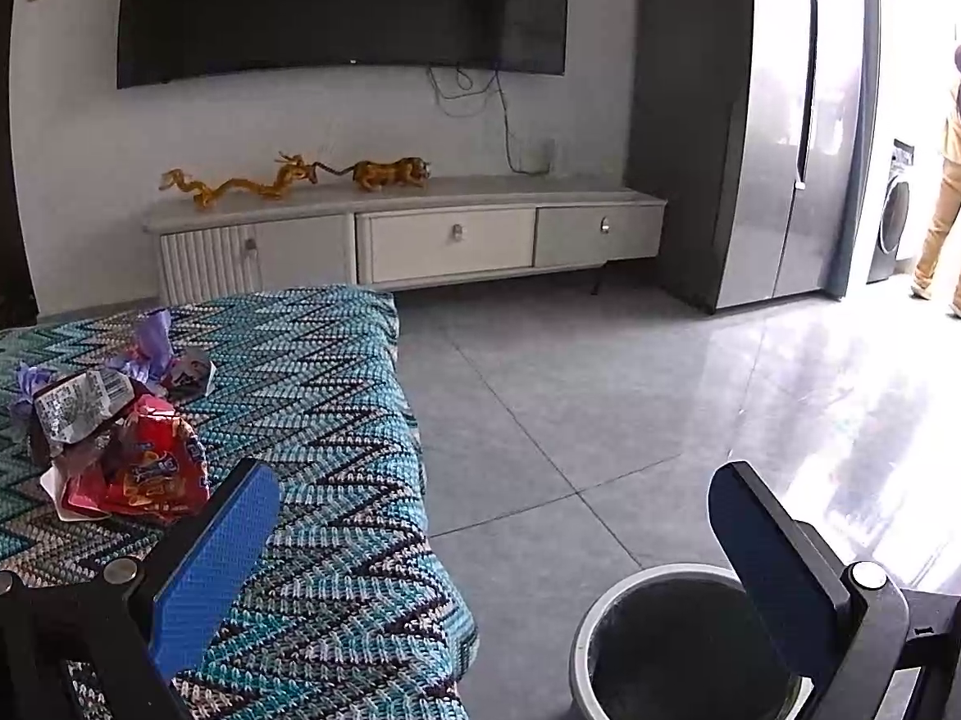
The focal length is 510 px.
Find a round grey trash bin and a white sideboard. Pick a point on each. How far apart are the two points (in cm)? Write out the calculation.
Round grey trash bin: at (680, 687), depth ≈ 46.2 cm
White sideboard: at (457, 229), depth ≈ 155.7 cm
Offset across the image ≈ 79.9 cm
Depth offset = 155.7 - 46.2 = 109.5 cm
Distance = √(offset across the image² + depth offset²) = √(79.9² + 109.5²) = 135.6 cm
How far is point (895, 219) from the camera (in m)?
2.231
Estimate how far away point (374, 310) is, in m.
0.543
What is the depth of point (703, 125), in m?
1.629
